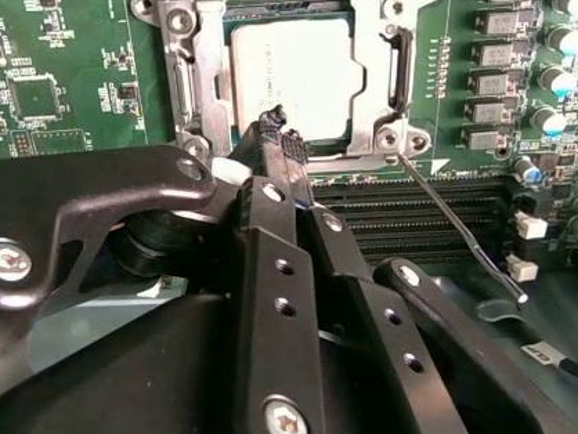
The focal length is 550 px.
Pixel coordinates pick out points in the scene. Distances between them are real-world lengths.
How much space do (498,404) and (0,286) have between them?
8.1 cm

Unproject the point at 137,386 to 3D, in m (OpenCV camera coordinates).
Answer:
(-0.019, 0.022, 0.069)

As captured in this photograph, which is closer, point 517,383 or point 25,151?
point 517,383

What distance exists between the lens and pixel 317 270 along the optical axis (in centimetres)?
11.2

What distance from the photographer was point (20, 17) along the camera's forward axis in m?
0.173

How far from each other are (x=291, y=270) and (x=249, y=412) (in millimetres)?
34

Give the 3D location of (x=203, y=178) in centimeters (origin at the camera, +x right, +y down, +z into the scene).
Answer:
(-1.8, -0.8, 11.2)

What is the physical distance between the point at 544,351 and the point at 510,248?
3.9cm

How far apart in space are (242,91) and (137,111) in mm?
41

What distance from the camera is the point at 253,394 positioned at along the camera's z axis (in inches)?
2.65

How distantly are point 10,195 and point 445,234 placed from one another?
184 millimetres

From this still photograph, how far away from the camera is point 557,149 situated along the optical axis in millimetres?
213

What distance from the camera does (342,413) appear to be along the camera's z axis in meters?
0.080

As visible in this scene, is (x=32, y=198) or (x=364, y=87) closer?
(x=32, y=198)

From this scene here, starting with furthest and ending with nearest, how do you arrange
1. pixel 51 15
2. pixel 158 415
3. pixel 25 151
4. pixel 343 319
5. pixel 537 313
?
pixel 537 313, pixel 25 151, pixel 51 15, pixel 343 319, pixel 158 415

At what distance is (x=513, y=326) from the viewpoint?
222 mm

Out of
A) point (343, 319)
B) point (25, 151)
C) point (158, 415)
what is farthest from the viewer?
point (25, 151)

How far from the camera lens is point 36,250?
0.238 ft

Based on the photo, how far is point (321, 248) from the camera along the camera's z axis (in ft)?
0.379

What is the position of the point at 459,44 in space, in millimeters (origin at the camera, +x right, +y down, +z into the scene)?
(58, -59, 189)

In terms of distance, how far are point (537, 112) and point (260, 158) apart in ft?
0.363

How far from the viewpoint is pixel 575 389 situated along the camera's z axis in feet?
0.649

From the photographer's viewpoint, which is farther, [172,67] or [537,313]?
[537,313]
